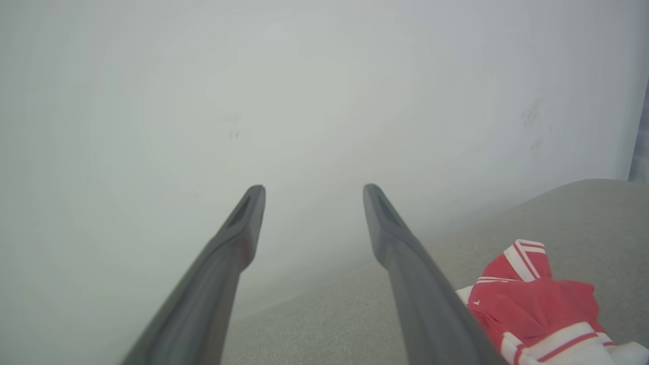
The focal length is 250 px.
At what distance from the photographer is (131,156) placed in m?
0.435

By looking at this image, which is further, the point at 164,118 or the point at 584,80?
the point at 584,80

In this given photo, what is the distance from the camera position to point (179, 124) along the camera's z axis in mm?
441

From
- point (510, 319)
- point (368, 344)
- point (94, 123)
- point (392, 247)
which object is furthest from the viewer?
point (94, 123)

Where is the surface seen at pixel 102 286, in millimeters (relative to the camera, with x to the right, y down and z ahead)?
(-445, 230, 480)

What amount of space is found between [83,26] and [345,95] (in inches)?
17.63

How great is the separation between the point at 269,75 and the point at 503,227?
1.667 feet

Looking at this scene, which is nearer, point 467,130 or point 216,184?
point 216,184

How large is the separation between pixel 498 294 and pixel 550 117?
647mm

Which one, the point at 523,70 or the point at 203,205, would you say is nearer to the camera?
the point at 203,205

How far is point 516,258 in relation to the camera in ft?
0.994

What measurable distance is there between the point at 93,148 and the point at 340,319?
1.620 feet

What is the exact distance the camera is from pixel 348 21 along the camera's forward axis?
0.461m

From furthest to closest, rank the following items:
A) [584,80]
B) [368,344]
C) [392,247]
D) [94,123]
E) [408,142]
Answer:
[584,80]
[408,142]
[94,123]
[368,344]
[392,247]

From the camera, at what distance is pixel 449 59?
0.530m

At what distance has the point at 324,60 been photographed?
0.471 m

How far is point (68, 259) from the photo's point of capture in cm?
45.1

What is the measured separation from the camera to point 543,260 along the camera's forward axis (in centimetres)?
29.6

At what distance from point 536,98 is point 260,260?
2.568 ft

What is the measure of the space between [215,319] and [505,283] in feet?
1.037

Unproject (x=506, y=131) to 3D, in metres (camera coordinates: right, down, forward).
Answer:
(0.463, -0.106, 0.613)

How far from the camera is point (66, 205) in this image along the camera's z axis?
1.402 feet

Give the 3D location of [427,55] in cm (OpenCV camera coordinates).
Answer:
(21.9, -24.7, 51.6)
